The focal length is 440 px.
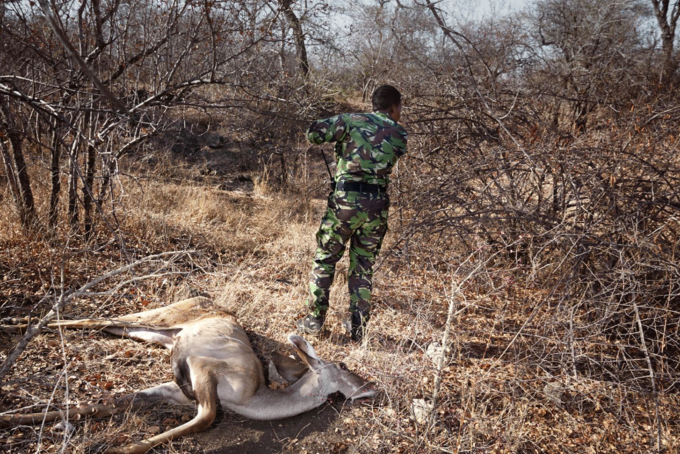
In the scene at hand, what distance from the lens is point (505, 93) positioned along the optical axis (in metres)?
4.99

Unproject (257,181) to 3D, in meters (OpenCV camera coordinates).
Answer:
(-1.68, -0.93, 9.02)

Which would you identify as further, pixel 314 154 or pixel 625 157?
pixel 314 154

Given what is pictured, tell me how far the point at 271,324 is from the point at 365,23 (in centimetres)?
1099

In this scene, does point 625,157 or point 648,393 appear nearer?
point 648,393

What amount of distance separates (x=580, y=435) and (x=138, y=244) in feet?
15.1

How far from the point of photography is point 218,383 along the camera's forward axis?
9.71ft

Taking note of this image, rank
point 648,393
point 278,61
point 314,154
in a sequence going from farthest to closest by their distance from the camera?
point 314,154 > point 278,61 > point 648,393

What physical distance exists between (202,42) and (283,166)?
4.33 m

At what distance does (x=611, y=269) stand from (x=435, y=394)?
1.53 meters

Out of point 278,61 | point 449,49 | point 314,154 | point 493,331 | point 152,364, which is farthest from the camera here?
point 314,154

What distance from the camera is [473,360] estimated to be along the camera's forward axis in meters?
3.69

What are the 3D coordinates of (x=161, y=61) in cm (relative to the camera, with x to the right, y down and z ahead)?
(-204, -189, 504)

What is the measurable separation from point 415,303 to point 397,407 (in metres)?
1.61

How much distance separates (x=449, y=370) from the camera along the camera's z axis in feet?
11.6

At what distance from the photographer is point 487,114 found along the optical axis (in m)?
4.84

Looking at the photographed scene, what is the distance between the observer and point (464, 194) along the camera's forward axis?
4747 mm

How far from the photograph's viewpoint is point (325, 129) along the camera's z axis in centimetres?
380

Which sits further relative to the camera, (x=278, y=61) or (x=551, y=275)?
(x=278, y=61)

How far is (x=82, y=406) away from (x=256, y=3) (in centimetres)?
393

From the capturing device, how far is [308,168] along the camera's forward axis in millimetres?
10452

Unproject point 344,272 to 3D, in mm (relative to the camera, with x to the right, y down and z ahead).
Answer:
(54, 521, 5053)

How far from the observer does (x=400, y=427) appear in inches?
113
